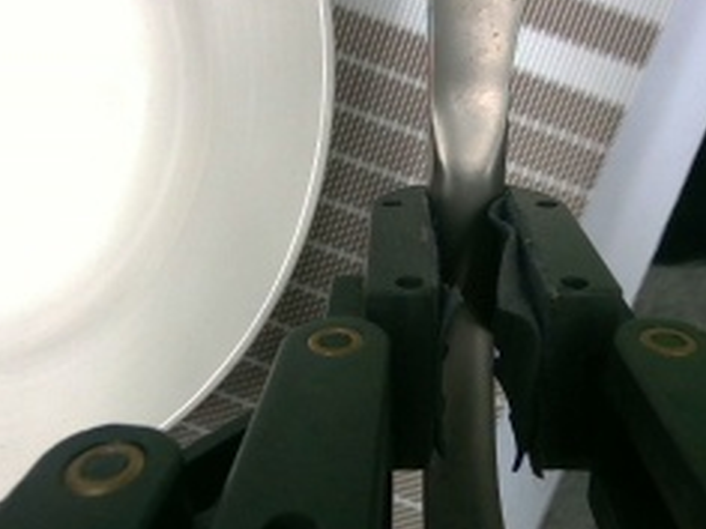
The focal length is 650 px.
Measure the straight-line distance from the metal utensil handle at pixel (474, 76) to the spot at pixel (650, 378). 5.0 centimeters
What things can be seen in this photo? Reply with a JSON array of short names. ["white plate or dish", "metal utensil", "gripper jaws", "striped woven placemat"]
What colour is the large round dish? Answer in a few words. White or off-white
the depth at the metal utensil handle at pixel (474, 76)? 9.3 centimeters
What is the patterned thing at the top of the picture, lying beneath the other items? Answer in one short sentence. It looks like a woven placemat or cloth with brown and white stripes.
